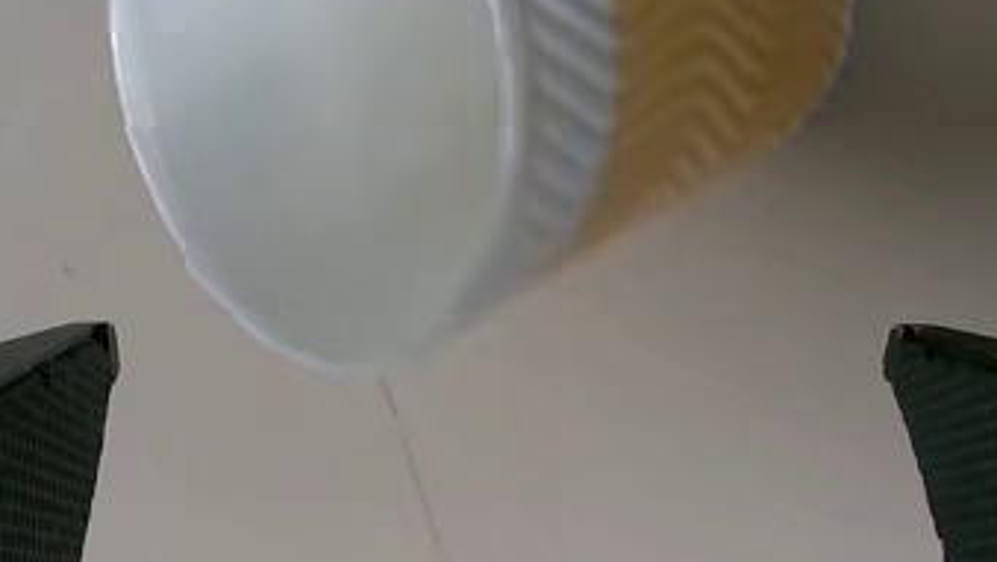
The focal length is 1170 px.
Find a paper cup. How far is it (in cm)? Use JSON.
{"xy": [351, 48], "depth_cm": 14.8}
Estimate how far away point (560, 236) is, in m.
0.13
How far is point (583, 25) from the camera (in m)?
0.12
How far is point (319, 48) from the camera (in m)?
0.15
